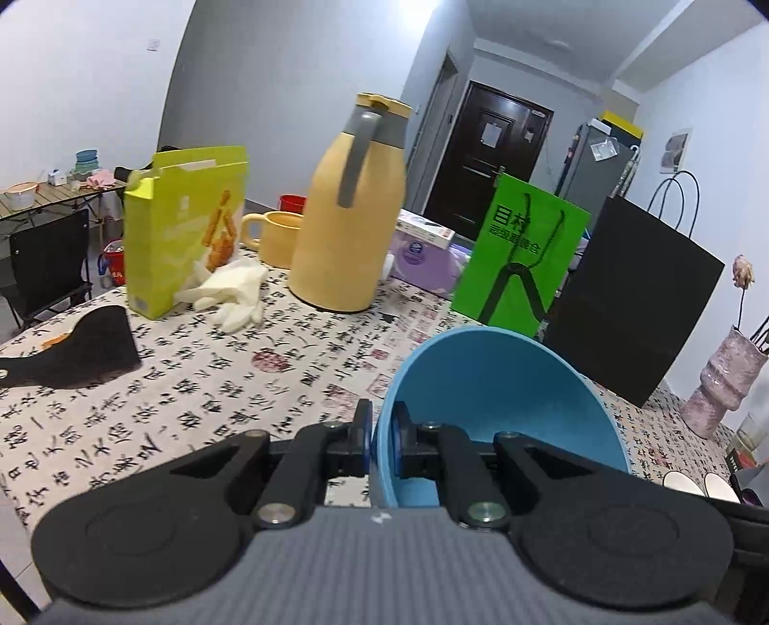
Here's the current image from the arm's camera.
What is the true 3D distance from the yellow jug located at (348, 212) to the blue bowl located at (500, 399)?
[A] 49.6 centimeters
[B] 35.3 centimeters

B

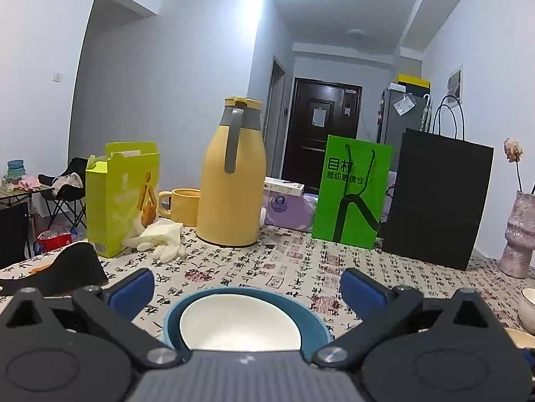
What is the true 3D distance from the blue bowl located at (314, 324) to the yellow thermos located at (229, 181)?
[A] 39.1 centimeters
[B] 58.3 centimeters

A

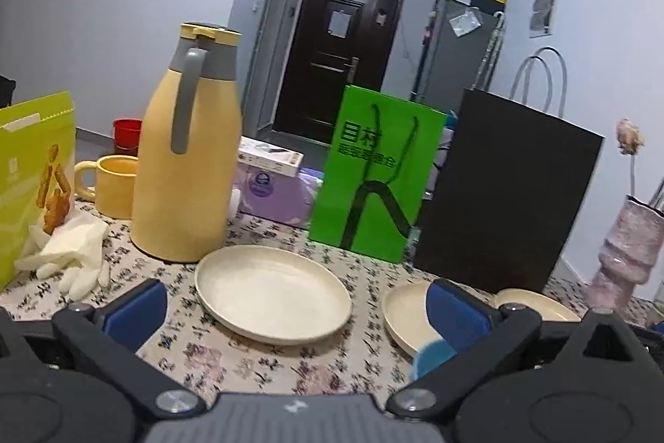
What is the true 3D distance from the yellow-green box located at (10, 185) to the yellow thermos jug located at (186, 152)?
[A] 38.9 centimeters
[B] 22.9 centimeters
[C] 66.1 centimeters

B

